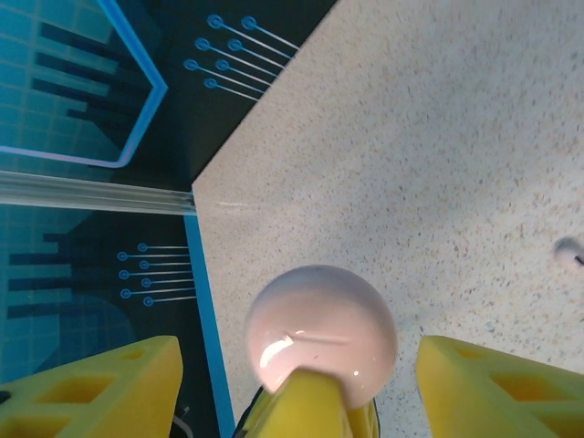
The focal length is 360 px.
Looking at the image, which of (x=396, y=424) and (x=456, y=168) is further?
(x=396, y=424)

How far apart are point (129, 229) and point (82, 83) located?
1.018 ft

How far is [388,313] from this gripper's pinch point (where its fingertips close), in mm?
35

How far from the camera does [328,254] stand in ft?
1.459

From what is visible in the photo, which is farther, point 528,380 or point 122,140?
point 122,140

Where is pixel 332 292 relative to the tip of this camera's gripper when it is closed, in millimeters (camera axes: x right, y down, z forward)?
(11, -13, 17)

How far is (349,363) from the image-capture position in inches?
4.21

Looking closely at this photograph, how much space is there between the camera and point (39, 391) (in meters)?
0.065

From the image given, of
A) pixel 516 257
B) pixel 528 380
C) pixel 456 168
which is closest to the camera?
pixel 528 380

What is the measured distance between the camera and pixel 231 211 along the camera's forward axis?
2.061 feet

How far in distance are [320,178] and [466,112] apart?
19.1 centimetres

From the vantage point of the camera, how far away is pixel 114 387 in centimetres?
6.6

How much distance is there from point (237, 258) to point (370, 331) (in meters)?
0.512

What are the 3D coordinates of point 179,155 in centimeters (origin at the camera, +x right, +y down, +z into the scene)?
(-21.3, -12.5, 66.7)

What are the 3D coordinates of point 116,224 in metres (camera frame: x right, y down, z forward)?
(-0.348, 0.004, 0.698)

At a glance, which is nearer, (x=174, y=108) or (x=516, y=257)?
(x=516, y=257)

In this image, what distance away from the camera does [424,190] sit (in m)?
0.351

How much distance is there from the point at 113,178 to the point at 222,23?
382 mm

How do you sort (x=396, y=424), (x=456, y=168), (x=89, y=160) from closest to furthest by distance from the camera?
(x=456, y=168) → (x=396, y=424) → (x=89, y=160)

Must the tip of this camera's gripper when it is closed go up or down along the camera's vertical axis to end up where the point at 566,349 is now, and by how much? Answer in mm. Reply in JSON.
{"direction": "down", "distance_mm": 58}

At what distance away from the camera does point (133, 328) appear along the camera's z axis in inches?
24.91

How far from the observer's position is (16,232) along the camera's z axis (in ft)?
1.934

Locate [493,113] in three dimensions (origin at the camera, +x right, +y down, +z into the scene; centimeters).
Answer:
(17.3, -9.4, 30.6)

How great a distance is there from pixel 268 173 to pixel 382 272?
250 millimetres

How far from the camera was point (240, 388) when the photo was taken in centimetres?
57.7

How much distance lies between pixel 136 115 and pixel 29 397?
56.3 centimetres

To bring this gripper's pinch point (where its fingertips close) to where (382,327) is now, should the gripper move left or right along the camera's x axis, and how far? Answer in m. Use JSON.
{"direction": "right", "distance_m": 0.026}
